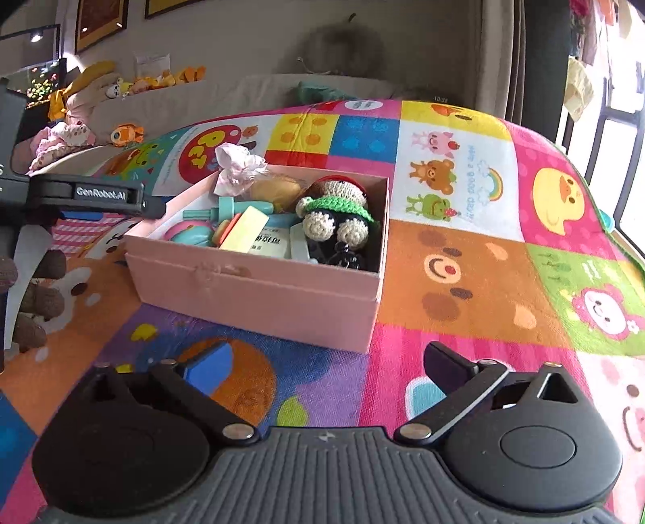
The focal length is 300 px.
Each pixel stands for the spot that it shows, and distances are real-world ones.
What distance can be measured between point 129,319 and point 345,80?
106.5cm

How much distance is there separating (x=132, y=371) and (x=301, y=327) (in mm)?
128

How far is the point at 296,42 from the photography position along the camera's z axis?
103.8 centimetres

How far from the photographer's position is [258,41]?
1.07 m

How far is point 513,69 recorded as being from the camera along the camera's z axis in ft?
1.84

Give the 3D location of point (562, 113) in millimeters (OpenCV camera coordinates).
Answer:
(841, -566, 711)

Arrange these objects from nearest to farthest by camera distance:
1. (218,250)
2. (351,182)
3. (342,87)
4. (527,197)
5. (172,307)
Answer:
(218,250) < (172,307) < (351,182) < (527,197) < (342,87)

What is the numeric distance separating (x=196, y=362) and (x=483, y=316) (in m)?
0.24

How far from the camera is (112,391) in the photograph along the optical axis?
0.06m

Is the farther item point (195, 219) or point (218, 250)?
point (195, 219)

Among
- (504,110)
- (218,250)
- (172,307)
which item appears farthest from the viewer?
(504,110)

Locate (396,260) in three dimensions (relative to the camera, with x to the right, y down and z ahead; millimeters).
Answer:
(72, -12, 306)

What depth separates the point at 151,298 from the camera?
0.22m

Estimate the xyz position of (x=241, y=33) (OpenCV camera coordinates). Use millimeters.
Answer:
(-409, -1142, 1059)

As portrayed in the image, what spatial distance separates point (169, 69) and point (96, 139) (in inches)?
23.76

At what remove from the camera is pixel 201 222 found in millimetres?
220

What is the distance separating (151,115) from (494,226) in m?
1.54

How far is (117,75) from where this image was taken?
1.22m

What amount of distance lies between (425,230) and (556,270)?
18.8 cm

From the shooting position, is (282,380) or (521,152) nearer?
(282,380)

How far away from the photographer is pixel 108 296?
0.23 m

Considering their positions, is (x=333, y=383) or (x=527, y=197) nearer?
(x=333, y=383)

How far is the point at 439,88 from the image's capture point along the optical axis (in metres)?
1.00
